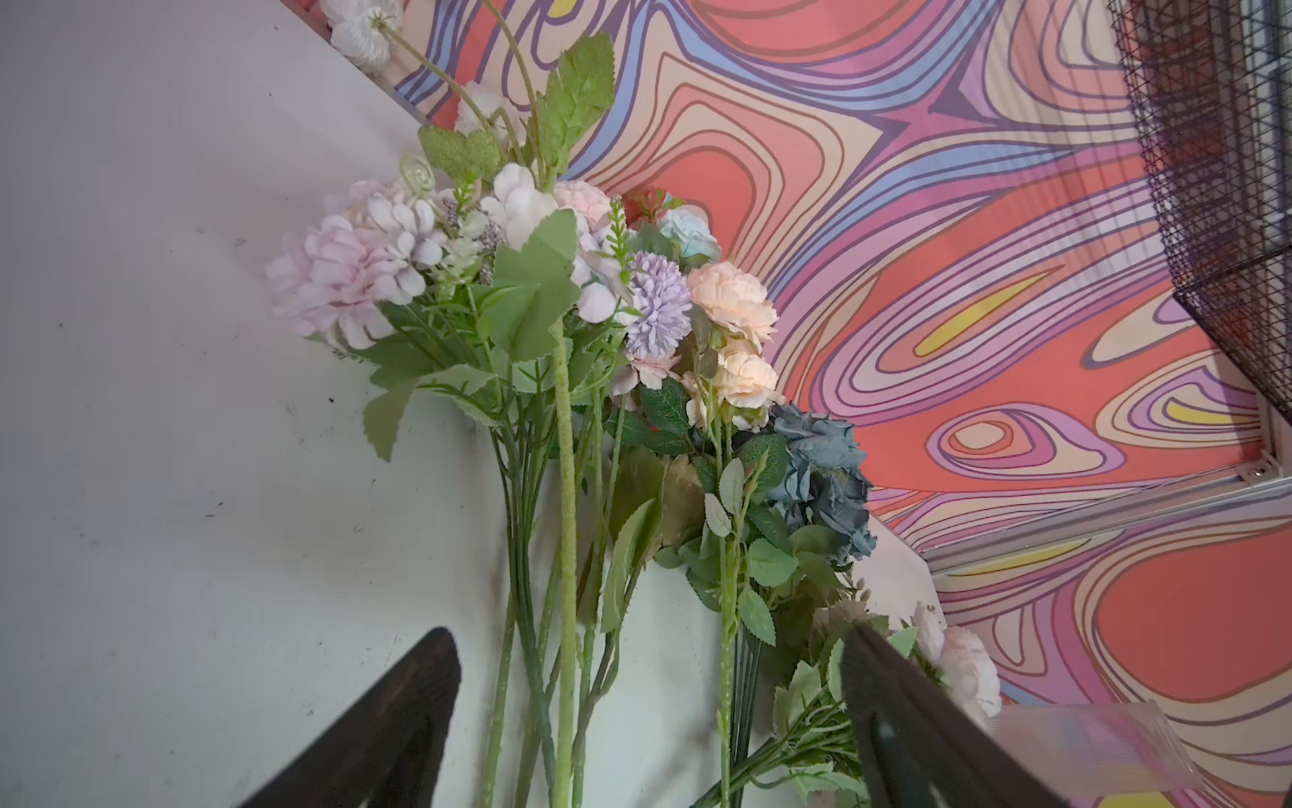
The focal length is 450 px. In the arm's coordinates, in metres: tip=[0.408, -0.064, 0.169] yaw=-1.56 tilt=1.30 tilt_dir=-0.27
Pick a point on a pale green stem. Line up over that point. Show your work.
Pale green stem: pixel (562, 755)
Going straight down, the gripper lands at: (364, 735)
Offset right in the image ≈ 0.067 m
Offset up in the image ≈ -0.006 m
Image right, in the arm's axes = (cos(yaw), sin(yaw)) = (cos(-1.56), sin(-1.56)) = (0.011, -1.000)
Image up, in the arm's axes = (-sin(yaw), cos(yaw)) = (1.000, 0.011)
Move = offset right × image right + offset up × image up = 0.067 × (0.011, -1.000) + (-0.006) × (1.000, 0.011) = (-0.005, -0.067) m
Goal = tip + move = (0.408, -0.064) + (-0.005, -0.067) = (0.403, -0.131) m
Length of the move = √((-0.005)² + (-0.067)²) = 0.067 m
Already lined up (within 0.02 m)? 0.067 ≥ 0.02, so no
